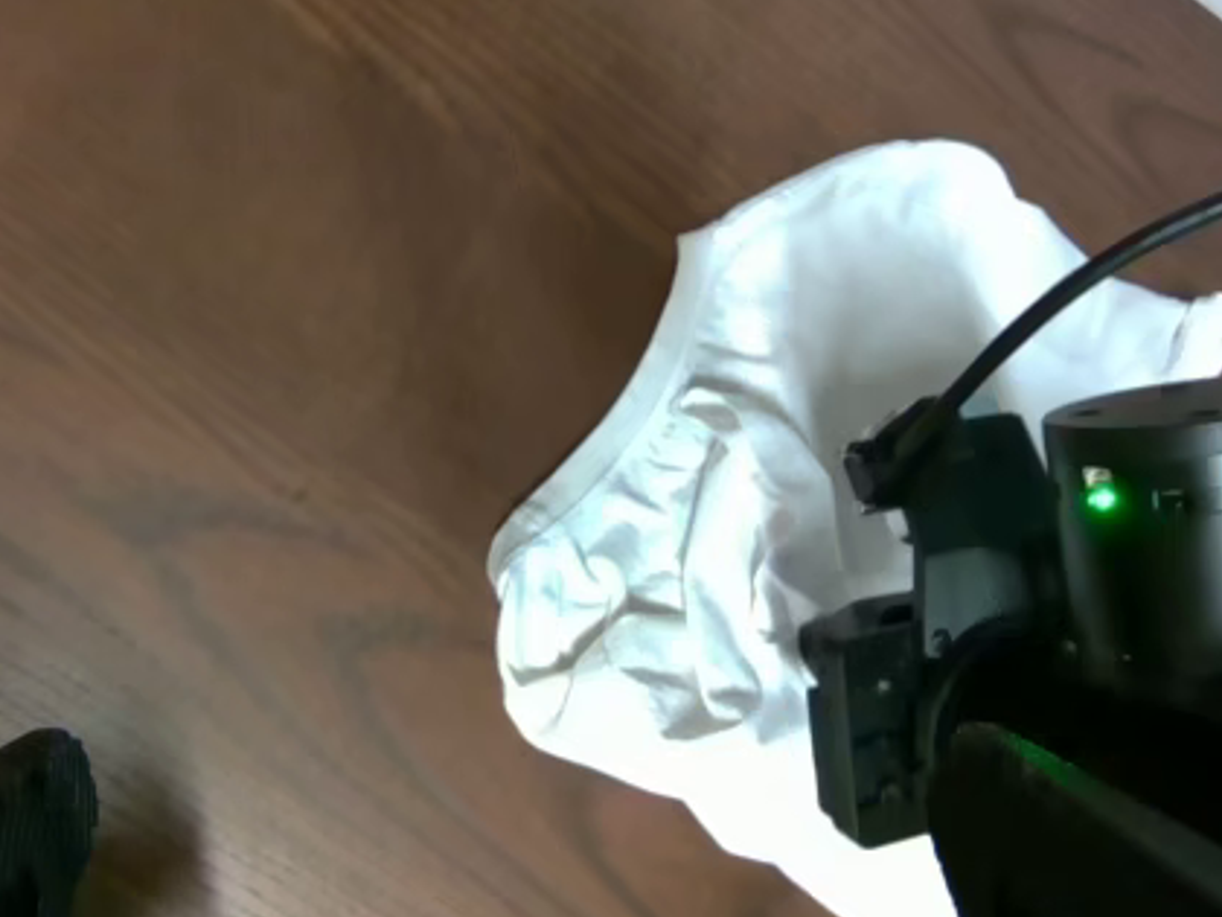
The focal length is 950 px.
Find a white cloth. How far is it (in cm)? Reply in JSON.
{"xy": [688, 542], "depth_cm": 40.1}
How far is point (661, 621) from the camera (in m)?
0.387
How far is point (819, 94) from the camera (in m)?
0.480
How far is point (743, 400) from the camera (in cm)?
42.2
